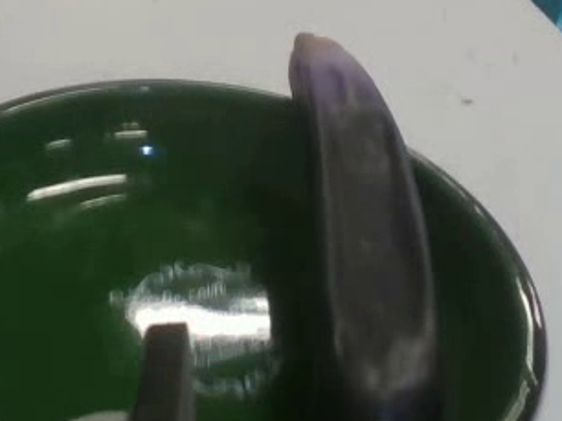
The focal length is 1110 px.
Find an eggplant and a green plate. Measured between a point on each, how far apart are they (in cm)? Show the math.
Eggplant: pixel (366, 249), depth ≈ 35.3 cm
Green plate: pixel (6, 282), depth ≈ 37.7 cm
Gap across the image ≈ 12.0 cm
Depth gap = 37.7 - 35.3 = 2.4 cm
Total distance = sqrt(gap across the image^2 + depth gap^2) = sqrt(12.0^2 + 2.4^2) = 12.2 cm
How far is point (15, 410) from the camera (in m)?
0.34
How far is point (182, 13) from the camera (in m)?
0.57
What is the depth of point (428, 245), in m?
0.36
